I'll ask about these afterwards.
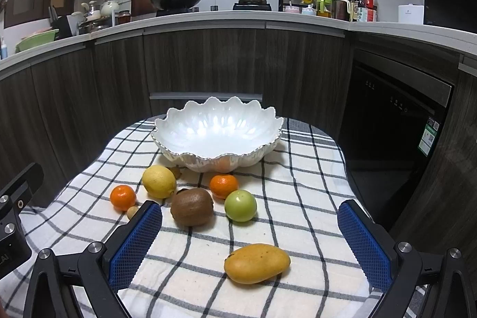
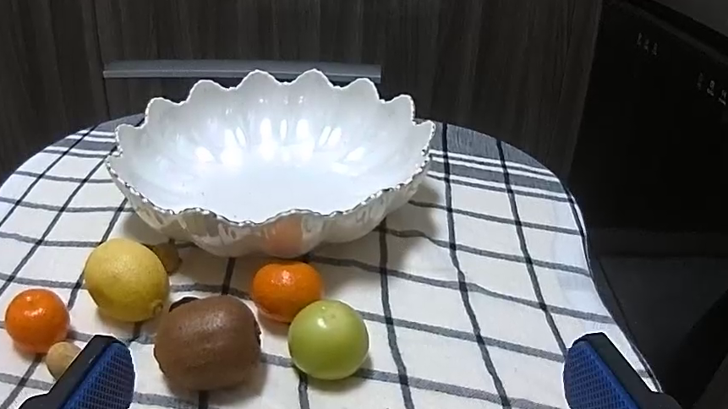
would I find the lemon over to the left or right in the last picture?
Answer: left
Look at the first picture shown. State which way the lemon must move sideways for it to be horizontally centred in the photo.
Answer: right
